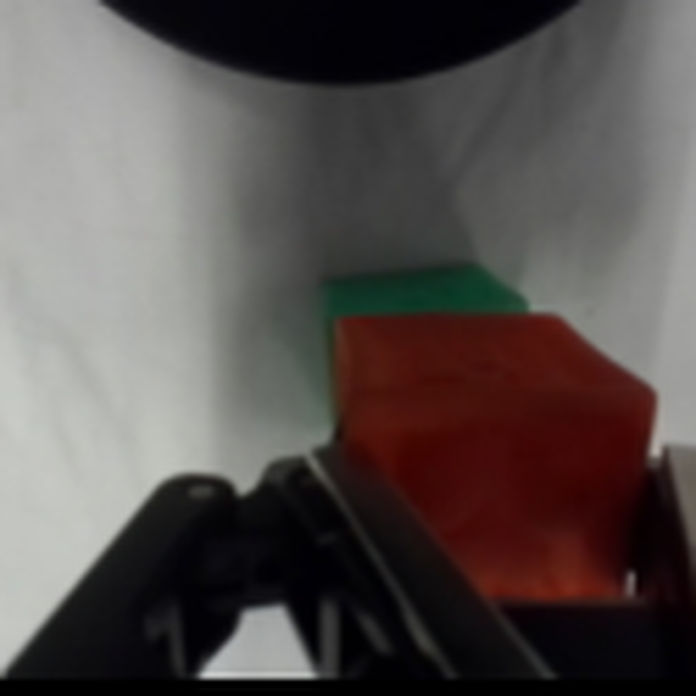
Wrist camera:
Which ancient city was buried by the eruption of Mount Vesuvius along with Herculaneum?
Pompeii was buried by the eruption in AD 79.

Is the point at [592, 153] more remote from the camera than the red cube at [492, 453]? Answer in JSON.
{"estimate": true}

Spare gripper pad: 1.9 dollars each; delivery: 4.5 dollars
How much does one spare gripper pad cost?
One spare gripper pad costs 1.9 dollars.

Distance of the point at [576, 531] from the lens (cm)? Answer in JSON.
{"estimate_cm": 12.1}

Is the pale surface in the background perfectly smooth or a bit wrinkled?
It is a bit wrinkled.

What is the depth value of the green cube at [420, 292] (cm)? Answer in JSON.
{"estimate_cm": 20.5}

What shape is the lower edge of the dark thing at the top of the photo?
Curved, like part of a circle

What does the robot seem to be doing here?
It seems to be using its gripper to move or stack a red block near a green one.

